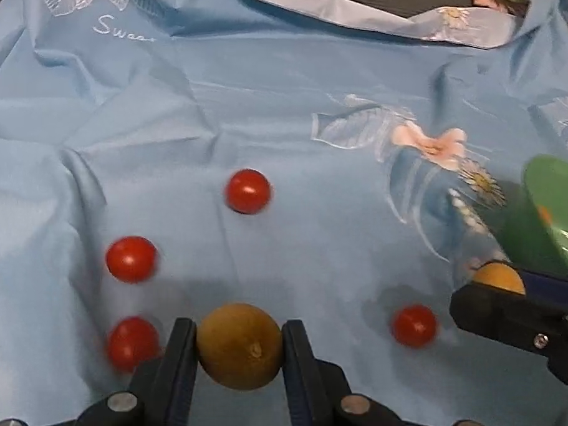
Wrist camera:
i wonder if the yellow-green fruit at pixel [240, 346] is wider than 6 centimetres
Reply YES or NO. NO
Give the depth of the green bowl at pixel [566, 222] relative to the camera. ~29.2 centimetres
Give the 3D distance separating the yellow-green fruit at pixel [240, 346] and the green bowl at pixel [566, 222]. ~38.8 centimetres
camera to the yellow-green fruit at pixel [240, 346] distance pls ~10.4 centimetres
